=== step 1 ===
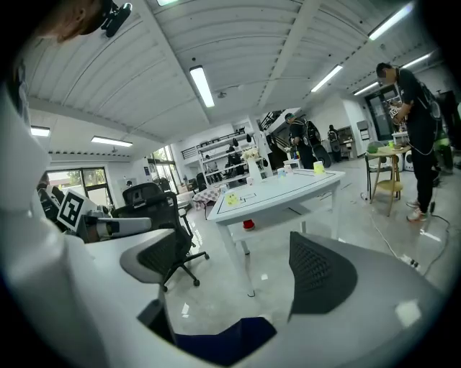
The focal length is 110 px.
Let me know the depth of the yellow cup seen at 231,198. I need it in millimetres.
Roughly 570 millimetres.

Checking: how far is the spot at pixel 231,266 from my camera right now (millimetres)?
Roughly 987 millimetres.

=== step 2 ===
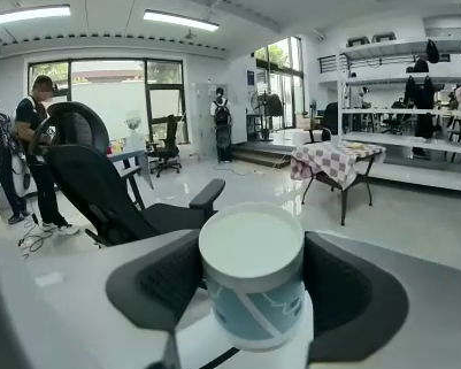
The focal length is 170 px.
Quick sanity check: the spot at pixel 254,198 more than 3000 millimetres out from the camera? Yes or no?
No.

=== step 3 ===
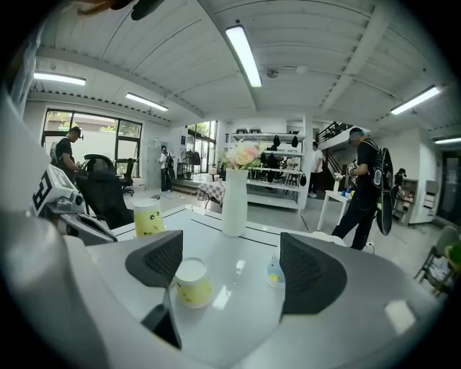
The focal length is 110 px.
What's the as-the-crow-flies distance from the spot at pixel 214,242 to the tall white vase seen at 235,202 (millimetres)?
Roughly 152 millimetres.

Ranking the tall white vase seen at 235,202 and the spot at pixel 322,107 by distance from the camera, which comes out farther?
The spot at pixel 322,107.

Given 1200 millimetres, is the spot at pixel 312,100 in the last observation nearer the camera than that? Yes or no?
No.

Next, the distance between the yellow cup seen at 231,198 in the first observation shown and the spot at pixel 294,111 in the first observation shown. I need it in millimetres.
Roughly 5700 millimetres.

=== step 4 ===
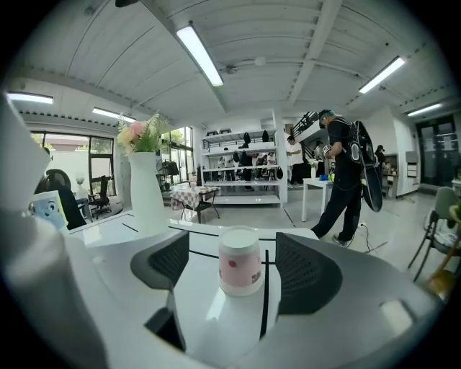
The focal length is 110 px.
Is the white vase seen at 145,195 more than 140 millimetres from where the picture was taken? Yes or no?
Yes.

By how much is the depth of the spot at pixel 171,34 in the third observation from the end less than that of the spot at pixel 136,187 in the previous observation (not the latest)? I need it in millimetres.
473 millimetres.

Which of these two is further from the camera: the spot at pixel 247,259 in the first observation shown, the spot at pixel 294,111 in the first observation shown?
The spot at pixel 294,111 in the first observation shown.

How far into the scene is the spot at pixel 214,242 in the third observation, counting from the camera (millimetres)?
Roughly 321 millimetres.

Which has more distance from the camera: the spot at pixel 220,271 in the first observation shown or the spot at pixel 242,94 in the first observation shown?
The spot at pixel 242,94 in the first observation shown.

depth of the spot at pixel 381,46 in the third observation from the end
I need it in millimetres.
Roughly 1228 millimetres.

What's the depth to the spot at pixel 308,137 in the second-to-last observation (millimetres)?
Roughly 2440 millimetres.

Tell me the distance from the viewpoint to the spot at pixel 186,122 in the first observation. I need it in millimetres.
Roughly 3197 millimetres.

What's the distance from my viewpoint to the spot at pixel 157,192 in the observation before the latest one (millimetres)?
Roughly 3351 millimetres.

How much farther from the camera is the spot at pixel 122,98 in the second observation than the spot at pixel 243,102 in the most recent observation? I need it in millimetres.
564 millimetres.

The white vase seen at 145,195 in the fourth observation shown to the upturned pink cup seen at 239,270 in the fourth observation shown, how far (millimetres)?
Roughly 277 millimetres.

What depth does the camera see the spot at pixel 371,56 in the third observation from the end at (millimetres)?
Roughly 1592 millimetres.

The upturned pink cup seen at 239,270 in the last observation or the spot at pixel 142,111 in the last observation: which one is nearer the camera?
The upturned pink cup seen at 239,270 in the last observation.

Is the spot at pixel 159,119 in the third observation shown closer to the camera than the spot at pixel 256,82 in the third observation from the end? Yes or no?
Yes.

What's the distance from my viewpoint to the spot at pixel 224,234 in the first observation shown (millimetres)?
Roughly 547 millimetres.

